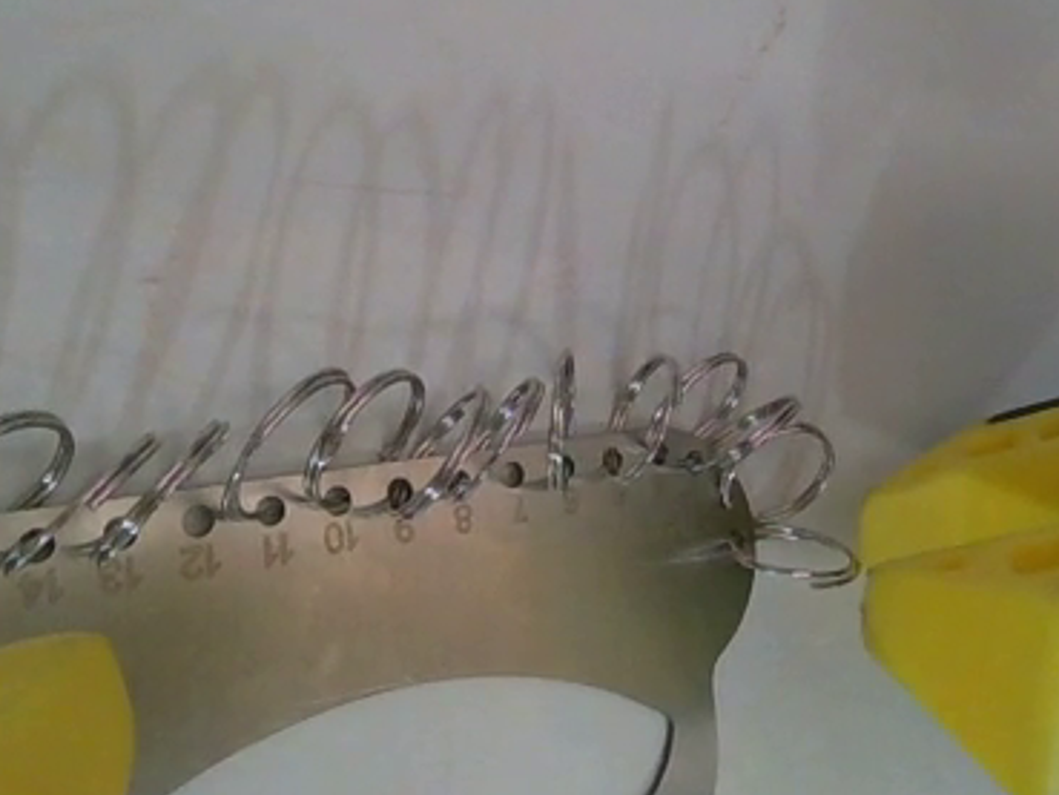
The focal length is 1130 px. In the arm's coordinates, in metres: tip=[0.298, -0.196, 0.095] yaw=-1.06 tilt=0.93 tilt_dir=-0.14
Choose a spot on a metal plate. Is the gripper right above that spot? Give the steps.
Metal plate: at (245, 629)
Where the gripper would land: (259, 637)
Gap right in the image ≈ -0.002 m
Gap up in the image ≈ 0.001 m
Image right, in the arm's axes = (cos(yaw), sin(yaw)) = (cos(-1.06), sin(-1.06)) = (0.489, -0.872)
Image up, in the arm's axes = (-sin(yaw), cos(yaw)) = (0.872, 0.489)
Move = gap right × image right + gap up × image up = -0.002 × (0.489, -0.872) + 0.001 × (0.872, 0.489) = (0.000, 0.002) m
New position = tip + move = (0.298, -0.196) + (0.000, 0.002) = (0.298, -0.194) m
Length of the move = √(0.000² + 0.002²) = 0.002 m
Lined up (within 0.02 m)? 0.002 < 0.02, so yes
